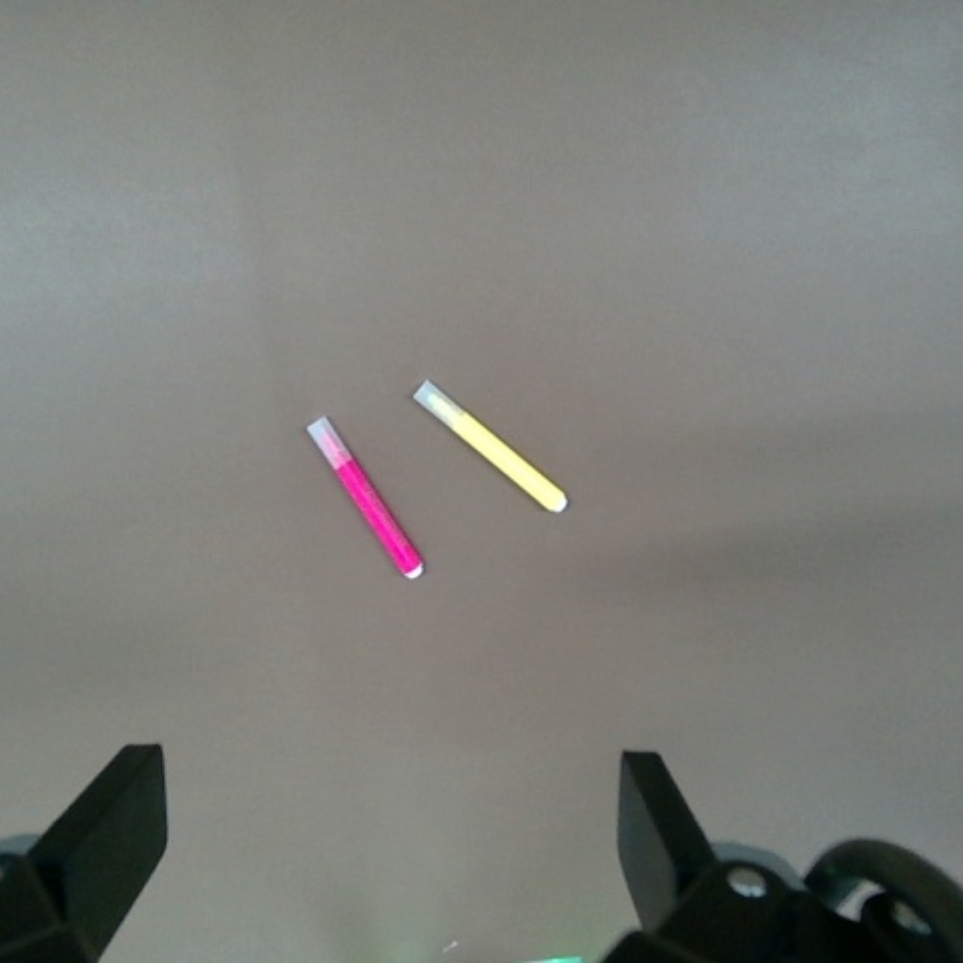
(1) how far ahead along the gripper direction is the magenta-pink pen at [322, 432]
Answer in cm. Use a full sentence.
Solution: To be level with the magenta-pink pen at [322, 432], the gripper must still advance 38.6 cm.
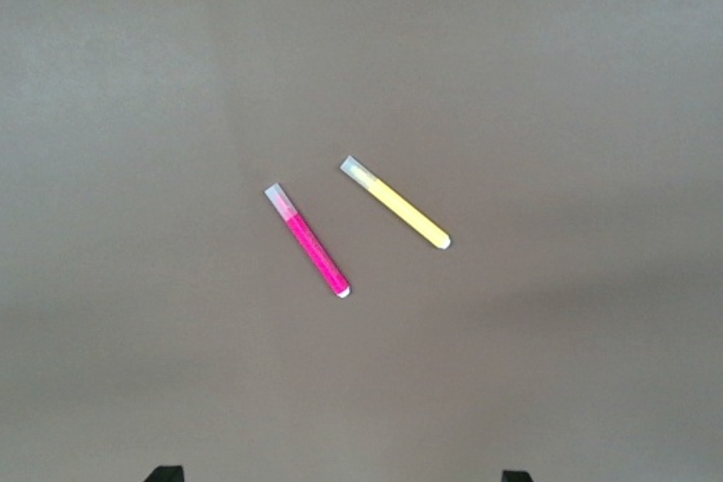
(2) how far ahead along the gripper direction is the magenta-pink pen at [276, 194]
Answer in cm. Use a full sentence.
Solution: To be level with the magenta-pink pen at [276, 194], the gripper must still advance 37.5 cm.
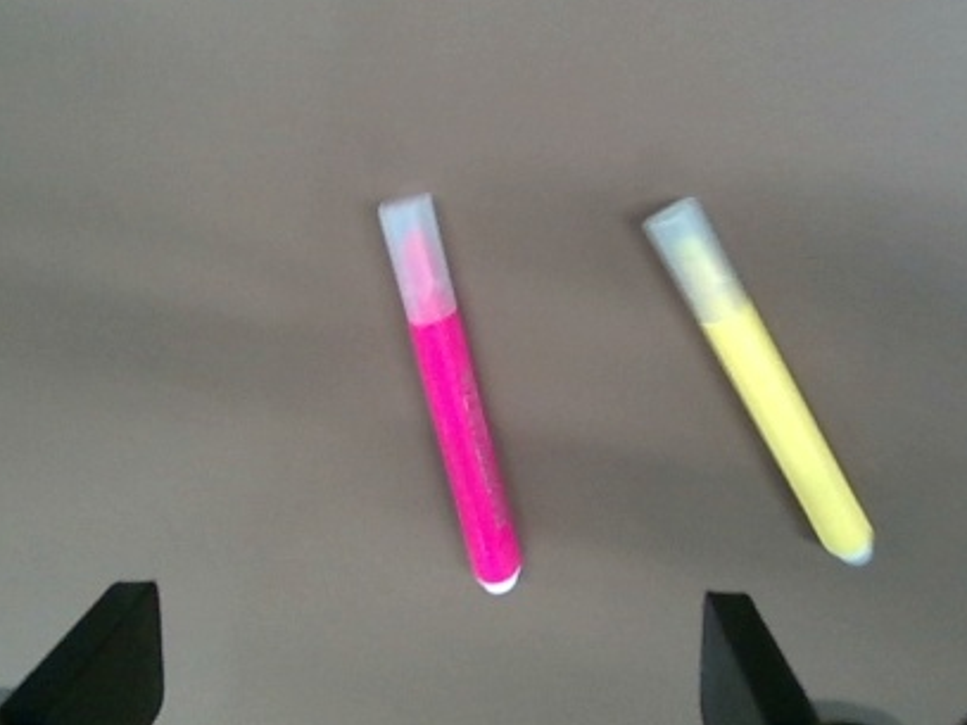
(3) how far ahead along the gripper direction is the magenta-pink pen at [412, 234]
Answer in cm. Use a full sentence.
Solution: To be level with the magenta-pink pen at [412, 234], the gripper must still advance 10.9 cm.
